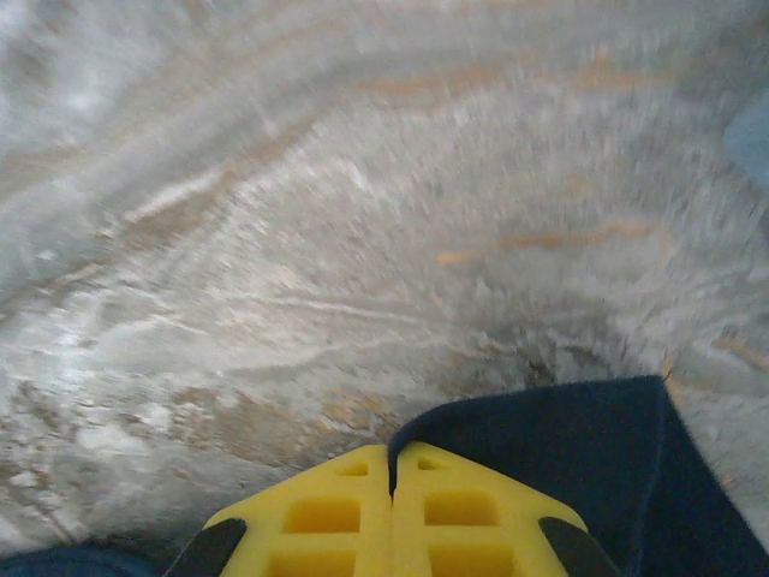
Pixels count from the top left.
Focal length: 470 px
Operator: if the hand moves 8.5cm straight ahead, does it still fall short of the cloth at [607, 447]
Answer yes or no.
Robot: no
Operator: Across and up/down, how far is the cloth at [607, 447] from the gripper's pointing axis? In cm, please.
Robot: right 6.7, then down 3.3
